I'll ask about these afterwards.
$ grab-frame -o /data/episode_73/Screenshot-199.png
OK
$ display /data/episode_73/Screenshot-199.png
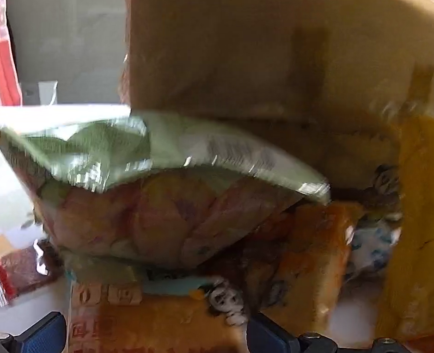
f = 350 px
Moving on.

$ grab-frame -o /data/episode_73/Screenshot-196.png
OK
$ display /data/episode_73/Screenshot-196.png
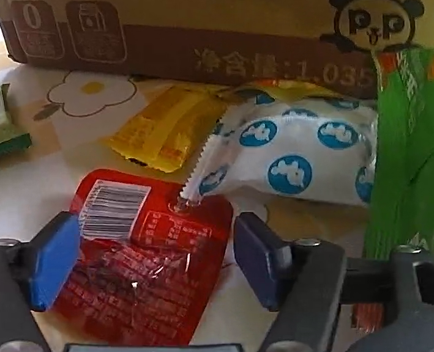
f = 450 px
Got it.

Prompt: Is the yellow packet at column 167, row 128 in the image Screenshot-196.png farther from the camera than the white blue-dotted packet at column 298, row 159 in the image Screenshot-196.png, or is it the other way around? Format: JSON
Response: {"estimate": "yellow packet"}

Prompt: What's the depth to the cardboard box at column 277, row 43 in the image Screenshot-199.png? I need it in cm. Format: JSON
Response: {"estimate_cm": 22.0}

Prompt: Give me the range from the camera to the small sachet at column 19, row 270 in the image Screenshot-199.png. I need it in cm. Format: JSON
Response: {"estimate_cm": 21.1}

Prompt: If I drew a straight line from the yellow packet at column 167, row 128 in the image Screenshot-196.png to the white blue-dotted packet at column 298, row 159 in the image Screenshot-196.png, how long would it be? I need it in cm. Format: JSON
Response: {"estimate_cm": 7.3}

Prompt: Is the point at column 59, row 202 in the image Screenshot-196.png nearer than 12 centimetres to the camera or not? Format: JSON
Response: {"estimate": false}

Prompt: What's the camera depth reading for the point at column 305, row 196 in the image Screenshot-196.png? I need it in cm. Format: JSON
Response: {"estimate_cm": 16.8}

